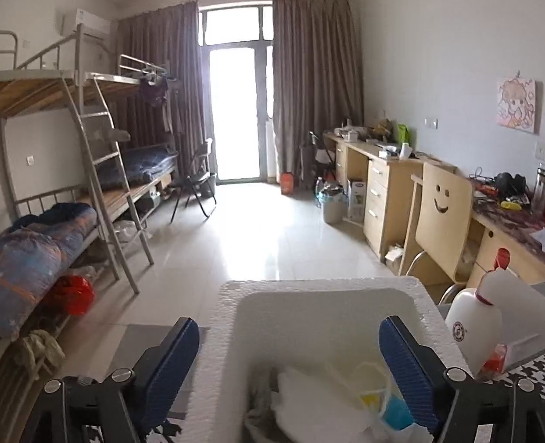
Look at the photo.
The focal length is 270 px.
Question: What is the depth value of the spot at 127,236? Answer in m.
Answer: approx. 1.93 m

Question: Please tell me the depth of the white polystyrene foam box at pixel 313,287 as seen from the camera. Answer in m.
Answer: approx. 0.21 m

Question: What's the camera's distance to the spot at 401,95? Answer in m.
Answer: approx. 2.22 m

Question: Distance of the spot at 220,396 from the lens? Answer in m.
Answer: approx. 0.13 m

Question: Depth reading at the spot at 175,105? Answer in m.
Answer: approx. 3.06 m

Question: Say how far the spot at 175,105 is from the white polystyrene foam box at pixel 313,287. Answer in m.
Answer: approx. 3.48 m

